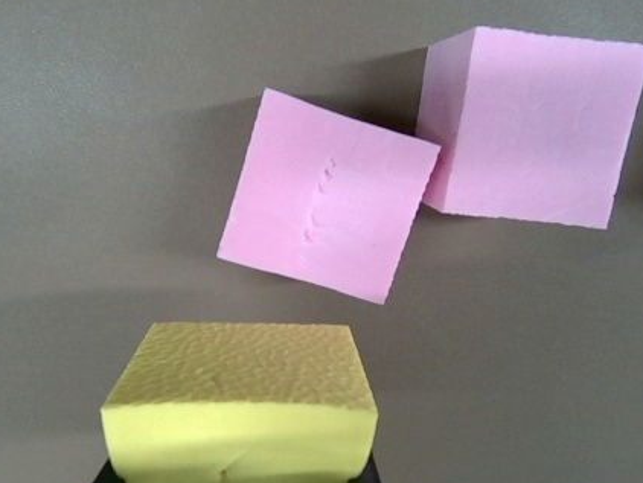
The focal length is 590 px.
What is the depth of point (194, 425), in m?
0.129
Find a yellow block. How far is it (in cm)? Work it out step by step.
Position in the image: (239, 424)
Endpoints: (118, 472), (358, 472)
Apparent size = 358 - 118 = 240 px
Physical size: about 5.5 cm
Depth = focal length * physical size / apparent size = 590 * 5.5 / 240 = 13.5 cm
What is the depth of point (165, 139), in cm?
25.7
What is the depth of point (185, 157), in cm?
25.9
